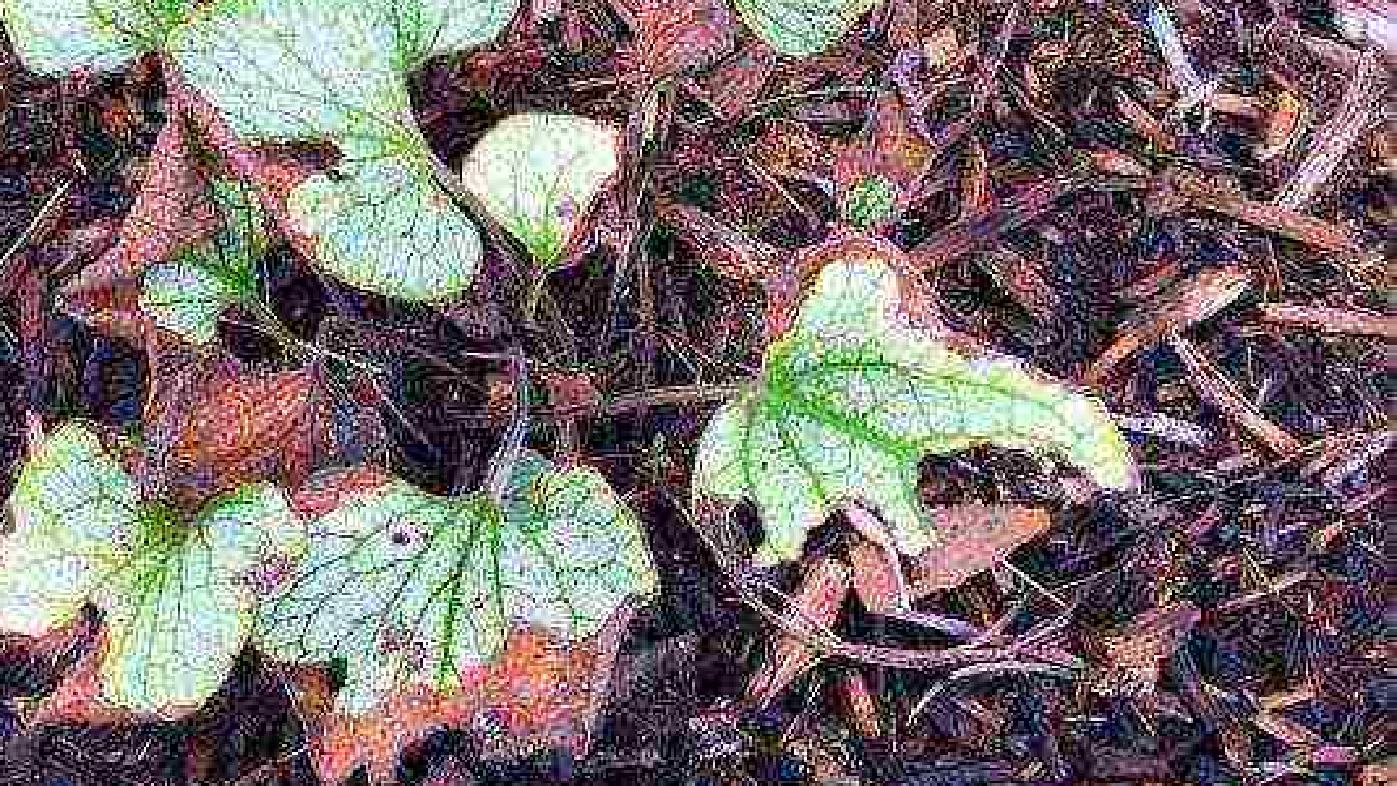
- camera-to-green leaf at <881, 411> distance (metres): 0.64
- farther one between the wood chip at <1173, 314> and the leaf cluster at <348, 181>: wood chip
- the point at <408, 604> depth from viewpoint (metres): 0.65
- the point at <1134, 129> distance to camera (metres): 0.84
